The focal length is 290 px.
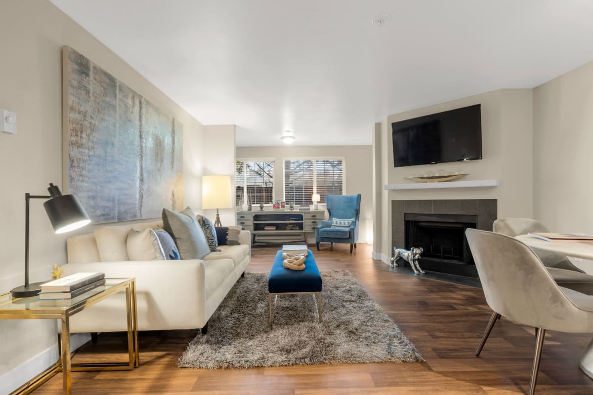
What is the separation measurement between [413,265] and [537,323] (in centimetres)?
279

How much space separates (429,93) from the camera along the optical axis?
370 cm

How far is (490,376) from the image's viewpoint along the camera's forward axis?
1.70 metres

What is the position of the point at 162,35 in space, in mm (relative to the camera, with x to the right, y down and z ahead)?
(-1056, -1282, 2287)

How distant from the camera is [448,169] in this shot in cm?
411

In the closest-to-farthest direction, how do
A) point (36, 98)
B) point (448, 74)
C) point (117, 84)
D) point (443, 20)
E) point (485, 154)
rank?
point (36, 98)
point (443, 20)
point (117, 84)
point (448, 74)
point (485, 154)

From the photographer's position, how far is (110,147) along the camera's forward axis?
2426 mm

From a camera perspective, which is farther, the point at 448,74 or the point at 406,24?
the point at 448,74

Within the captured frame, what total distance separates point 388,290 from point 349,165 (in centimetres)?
419

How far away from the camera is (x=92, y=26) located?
7.19ft

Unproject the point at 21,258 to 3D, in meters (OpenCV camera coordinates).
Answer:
(-1.61, 0.36, 1.69)

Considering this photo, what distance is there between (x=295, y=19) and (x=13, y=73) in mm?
1768

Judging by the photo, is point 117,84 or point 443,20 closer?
point 443,20

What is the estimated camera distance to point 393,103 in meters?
4.11

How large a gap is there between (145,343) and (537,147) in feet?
15.2

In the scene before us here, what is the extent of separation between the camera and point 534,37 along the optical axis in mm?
2377

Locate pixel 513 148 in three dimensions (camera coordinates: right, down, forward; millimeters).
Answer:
(2721, -610, 3627)

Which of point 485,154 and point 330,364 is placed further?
point 485,154

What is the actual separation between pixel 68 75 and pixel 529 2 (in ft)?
10.4

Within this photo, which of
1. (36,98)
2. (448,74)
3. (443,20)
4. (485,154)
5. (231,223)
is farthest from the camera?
(231,223)

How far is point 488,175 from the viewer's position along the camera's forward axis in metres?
3.75

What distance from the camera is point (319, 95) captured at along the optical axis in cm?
368

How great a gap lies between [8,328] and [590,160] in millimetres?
4808
